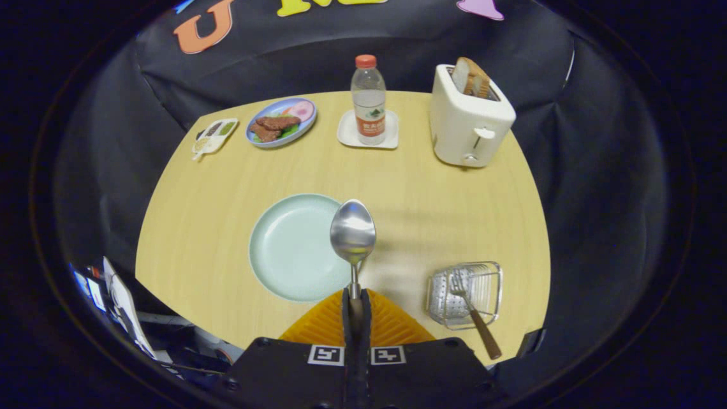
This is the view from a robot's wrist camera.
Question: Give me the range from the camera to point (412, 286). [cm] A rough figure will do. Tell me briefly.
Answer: Around 30 cm.

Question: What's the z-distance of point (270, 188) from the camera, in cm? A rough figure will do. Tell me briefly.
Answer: Somewhere near 41 cm.

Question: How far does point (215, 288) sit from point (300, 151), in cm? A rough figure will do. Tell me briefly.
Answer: Somewhere around 40 cm.

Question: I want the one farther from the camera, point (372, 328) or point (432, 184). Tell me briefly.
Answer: The more distant is point (432, 184).

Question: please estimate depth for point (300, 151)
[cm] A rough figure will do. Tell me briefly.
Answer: Close to 45 cm.

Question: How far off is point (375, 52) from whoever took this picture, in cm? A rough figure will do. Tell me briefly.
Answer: Point (375, 52) sits about 47 cm away.

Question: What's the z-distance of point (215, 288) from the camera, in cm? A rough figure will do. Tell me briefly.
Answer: It's 31 cm away.

